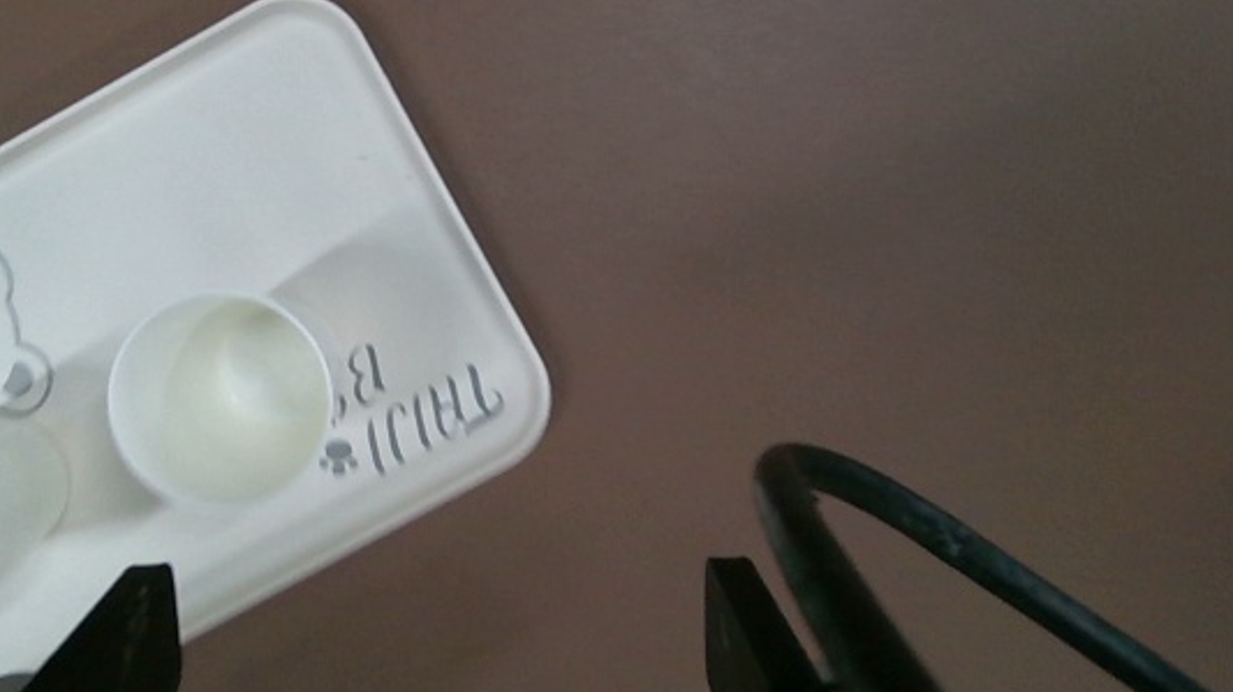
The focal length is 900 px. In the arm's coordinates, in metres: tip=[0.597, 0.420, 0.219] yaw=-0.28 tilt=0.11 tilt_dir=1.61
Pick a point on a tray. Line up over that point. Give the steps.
Tray: at (253, 163)
Going straight down, the gripper lands at: (487, 383)
Offset right in the picture ≈ -0.098 m
Offset up in the picture ≈ 0.095 m
Picture right, in the arm's axes = (cos(yaw), sin(yaw)) = (cos(-0.28), sin(-0.28)) = (0.961, -0.276)
Picture up, in the arm's axes = (-sin(yaw), cos(yaw)) = (0.276, 0.961)
Move = offset right · picture right + offset up · picture up = -0.098 · (0.961, -0.276) + 0.095 · (0.276, 0.961) = (-0.068, 0.118) m
New position = tip + move = (0.597, 0.420) + (-0.068, 0.118) = (0.529, 0.538) m
Length of the move = √((-0.068)² + 0.118²) = 0.136 m
Lined up before moving (within 0.02 m)? 0.136 ≥ 0.02, so no
